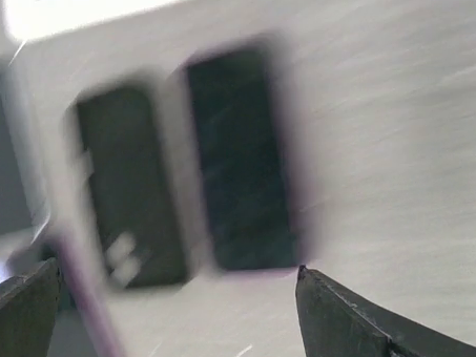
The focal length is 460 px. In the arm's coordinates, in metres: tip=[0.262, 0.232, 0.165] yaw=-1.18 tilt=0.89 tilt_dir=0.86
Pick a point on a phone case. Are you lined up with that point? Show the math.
Phone case: at (133, 204)
Where the gripper would land, going straight down: (296, 231)
Gap right in the picture ≈ -0.118 m
Gap up in the picture ≈ 0.012 m
Picture right, in the arm's axes = (cos(yaw), sin(yaw)) = (cos(-1.18), sin(-1.18)) = (0.381, -0.925)
Picture up, in the arm's axes = (-sin(yaw), cos(yaw)) = (0.925, 0.381)
Move = gap right × picture right + gap up × picture up = -0.118 × (0.381, -0.925) + 0.012 × (0.925, 0.381) = (-0.034, 0.114) m
New position = tip + move = (0.262, 0.232) + (-0.034, 0.114) = (0.228, 0.346) m
Length of the move = √((-0.034)² + 0.114²) = 0.119 m
Lined up (within 0.02 m)? 0.119 ≥ 0.02, so no
